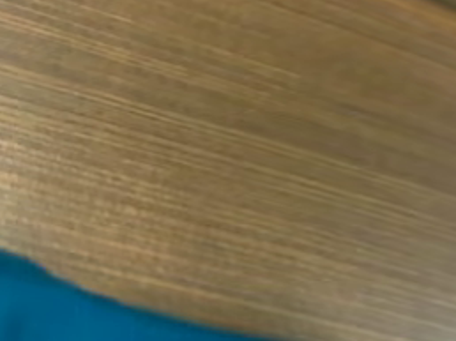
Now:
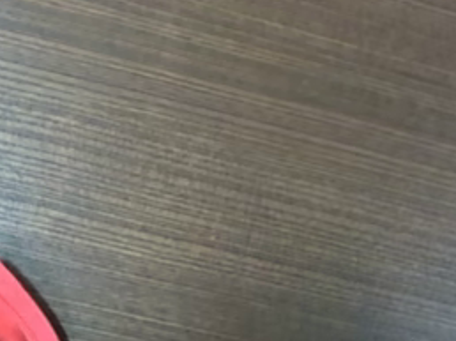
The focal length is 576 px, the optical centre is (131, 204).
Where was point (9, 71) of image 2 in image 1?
out of view
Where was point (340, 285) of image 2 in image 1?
[286, 316]
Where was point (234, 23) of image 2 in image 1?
[183, 50]
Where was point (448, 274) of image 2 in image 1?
[389, 305]
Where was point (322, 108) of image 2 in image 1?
[270, 138]
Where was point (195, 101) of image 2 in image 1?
[143, 128]
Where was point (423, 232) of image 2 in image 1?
[365, 263]
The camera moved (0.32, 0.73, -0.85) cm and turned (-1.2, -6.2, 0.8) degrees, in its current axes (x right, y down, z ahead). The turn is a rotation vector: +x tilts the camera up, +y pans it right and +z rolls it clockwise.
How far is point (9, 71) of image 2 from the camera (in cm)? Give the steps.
Match in image 1: out of view, so can't triangulate
Estimated depth ≈ 24.5 cm
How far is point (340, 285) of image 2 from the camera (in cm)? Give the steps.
Match in image 1: (286, 316)
Lens distortion: small
With the camera's turn undone = (286, 316) rotated by (1.2, 6.2, -0.8) degrees = (356, 305)
Shift in y = 305 - 285 = 20 px
Pixels from centre = 305 - 204 = 101 px
Depth = (focal length · move down - pixels from centre · move ahead) / shift = (576 · 0.73 - 101 · (-0.85)) / 20 = (420.48 - (-85.85)) / 20 = 506.33 / 20 = 25.3 cm
